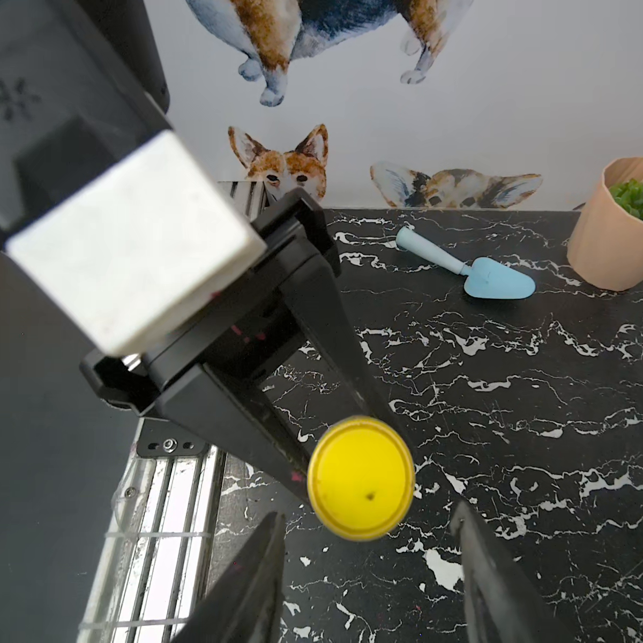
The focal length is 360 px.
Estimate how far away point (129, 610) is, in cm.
31.2
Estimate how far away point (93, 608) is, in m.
0.311
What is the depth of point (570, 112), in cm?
51.1
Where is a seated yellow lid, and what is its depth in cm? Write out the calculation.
Position in the image: (359, 478)
Endpoints: (307, 478), (415, 478)
Apparent size = 415 - 307 = 108 px
Actual size ≈ 3.4 cm
Distance from the camera = focal length · actual size / apparent size = 360 · 3.4 / 108 = 11.3 cm
